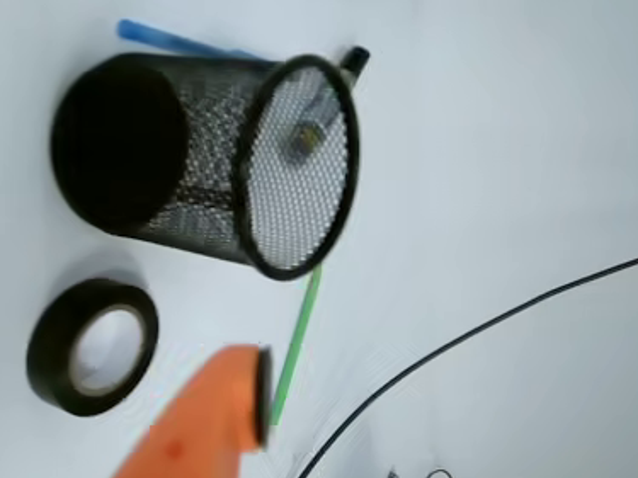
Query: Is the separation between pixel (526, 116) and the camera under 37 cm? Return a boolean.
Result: False
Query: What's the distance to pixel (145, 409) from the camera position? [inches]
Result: Roughly 13.0 in.
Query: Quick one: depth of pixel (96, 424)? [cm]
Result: It's about 30.1 cm away.
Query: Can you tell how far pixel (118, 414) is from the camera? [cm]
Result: Looks like 31.3 cm.
